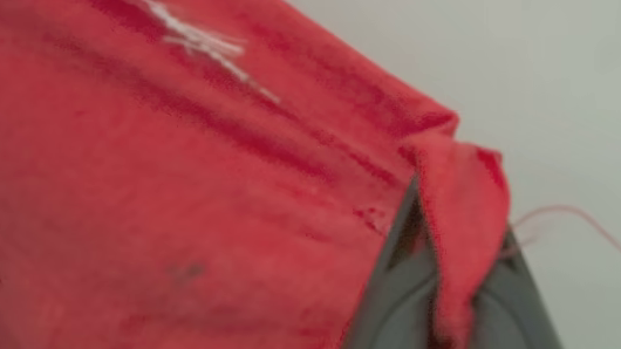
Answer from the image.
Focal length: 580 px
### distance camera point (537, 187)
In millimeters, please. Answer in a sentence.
The range from the camera to point (537, 187) is 314 millimetres.

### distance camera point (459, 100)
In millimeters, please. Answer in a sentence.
The range from the camera to point (459, 100) is 311 millimetres.

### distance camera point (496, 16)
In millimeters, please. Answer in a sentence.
The range from the camera to point (496, 16) is 286 millimetres.

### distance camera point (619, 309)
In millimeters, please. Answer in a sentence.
The range from the camera to point (619, 309) is 324 millimetres.

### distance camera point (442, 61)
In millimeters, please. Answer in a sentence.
The range from the camera to point (442, 61) is 306 millimetres.

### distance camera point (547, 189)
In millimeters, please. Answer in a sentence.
The range from the camera to point (547, 189) is 312 millimetres.

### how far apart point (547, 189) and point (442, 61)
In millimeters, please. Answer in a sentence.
The real-world distance between point (547, 189) and point (442, 61) is approximately 96 millimetres.

